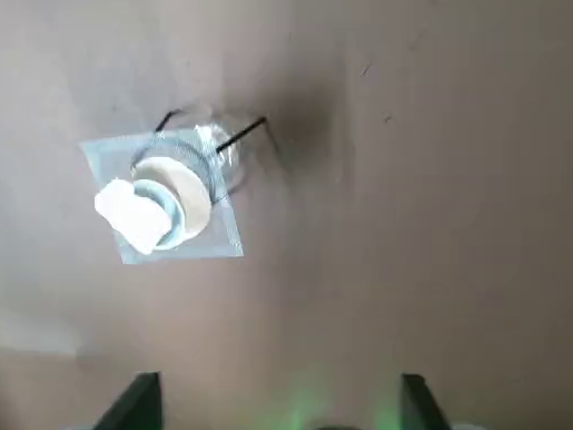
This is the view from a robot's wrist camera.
The three-part move needed to put the fingertips on the round white crucible seen at (179,189) is 0.107 meters to the left, 0.064 meters up and 0.235 meters forward.
Depth-wise, along the approach, the small square silvery plate seen at (213,241) lies in front of the fingers by 0.260 meters.
Seen from the wrist camera, the small square silvery plate seen at (213,241) sits off the gripper axis vertically, at 0.014 meters up.
The axial distance from the jaws to the modeling clay sample seen at (130,212) is 0.244 meters.
You point straight at the modeling clay sample seen at (130,212) after moving 0.155 meters to the left and 0.043 meters up.
To line up with the small square silvery plate seen at (213,241), the gripper must shift left.
